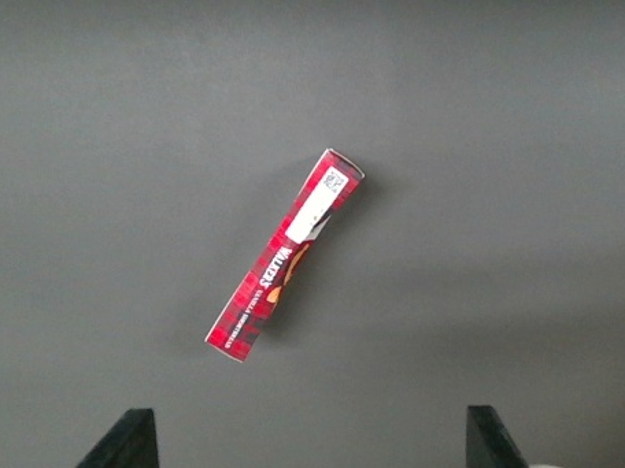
<question>Say the depth of the surface at column 551, row 334.</question>
<answer>Depth: 22.3 in.</answer>
<question>Camera distance of the surface at column 614, row 126?</question>
<answer>Looks like 20.7 in.</answer>
<question>Give the 3D distance separating the surface at column 224, row 201 and the surface at column 196, row 25.</question>
<answer>Roughly 7.0 in.</answer>
<question>Roughly how far is the surface at column 614, row 126 from the surface at column 457, row 427 in the actual scene?</question>
<answer>Best guess: 14.8 in.</answer>
<question>Tell me how far into the scene the surface at column 553, row 236 sits, measured from the camera.</question>
<answer>Close to 21.5 in.</answer>
<question>What is the depth value of the surface at column 532, row 445?</question>
<answer>I'd say 24.1 in.</answer>
<question>What's the distance from my viewpoint to the surface at column 457, row 427?</question>
<answer>The depth is 24.0 in.</answer>
<question>Range to the surface at column 224, row 201?</question>
<answer>Maybe 22.2 in.</answer>
